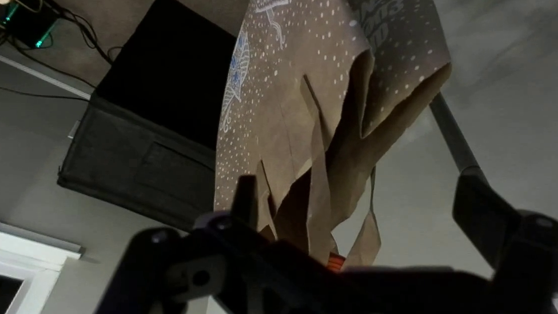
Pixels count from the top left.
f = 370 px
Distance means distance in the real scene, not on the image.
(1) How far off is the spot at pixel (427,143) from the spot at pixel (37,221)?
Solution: 143.8 cm
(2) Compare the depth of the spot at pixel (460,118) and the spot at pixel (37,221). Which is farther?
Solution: the spot at pixel (37,221)
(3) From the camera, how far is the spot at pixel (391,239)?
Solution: 80.6 cm
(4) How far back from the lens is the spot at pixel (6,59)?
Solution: 176.9 cm
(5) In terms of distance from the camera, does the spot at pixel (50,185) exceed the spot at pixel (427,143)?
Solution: yes
